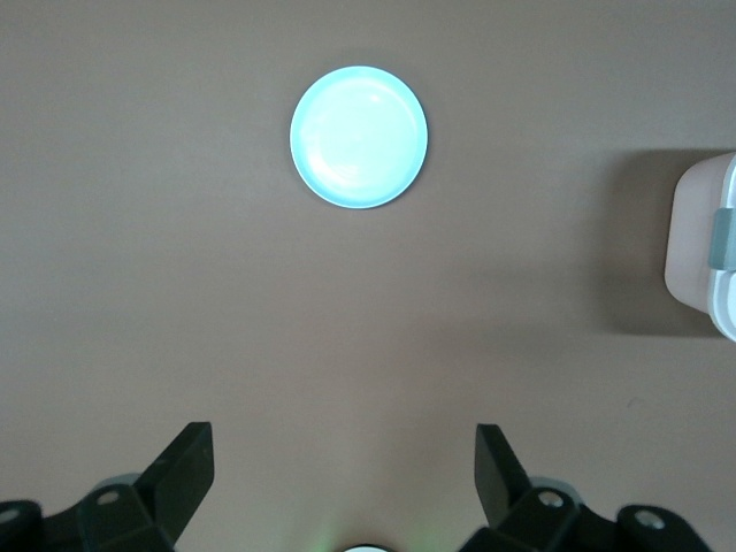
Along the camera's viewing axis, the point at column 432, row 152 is 0.62 m out.
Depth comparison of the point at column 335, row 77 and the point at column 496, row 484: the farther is the point at column 335, row 77.
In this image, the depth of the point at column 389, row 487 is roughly 0.70 m.
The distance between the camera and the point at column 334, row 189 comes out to 0.62 m.
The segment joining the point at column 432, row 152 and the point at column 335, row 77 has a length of 0.17 m.
